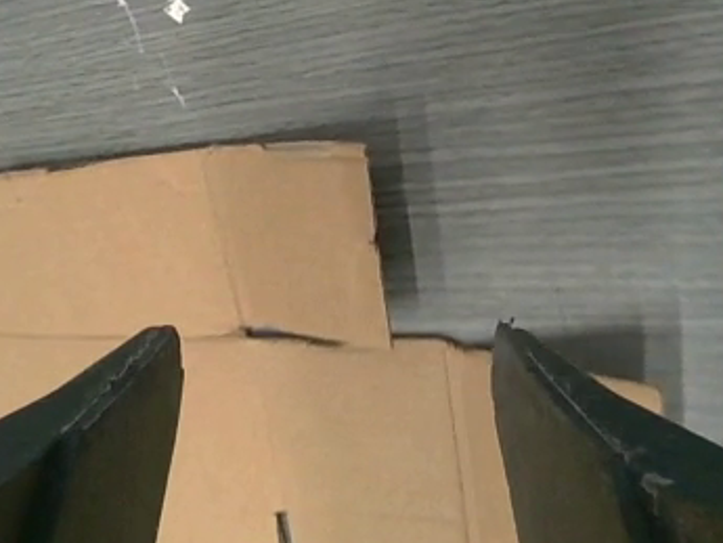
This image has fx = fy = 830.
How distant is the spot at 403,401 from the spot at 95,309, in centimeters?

11.0 cm

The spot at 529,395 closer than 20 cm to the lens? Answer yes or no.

yes

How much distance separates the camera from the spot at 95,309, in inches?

10.8 in

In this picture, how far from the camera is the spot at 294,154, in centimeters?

22.8 cm

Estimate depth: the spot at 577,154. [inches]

7.8 in

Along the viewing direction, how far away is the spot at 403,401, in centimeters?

23.9 cm

